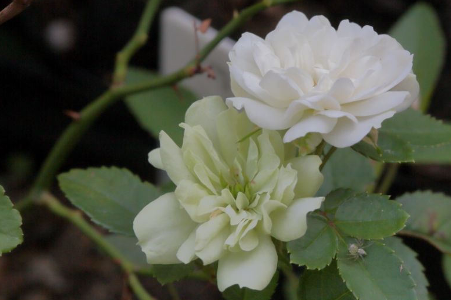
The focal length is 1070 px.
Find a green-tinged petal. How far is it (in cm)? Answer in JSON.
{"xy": [162, 229], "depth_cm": 20.3}
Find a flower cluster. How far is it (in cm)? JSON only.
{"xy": [258, 145], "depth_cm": 20.5}
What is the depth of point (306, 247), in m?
0.206
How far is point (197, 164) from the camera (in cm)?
20.2
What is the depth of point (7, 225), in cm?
21.3
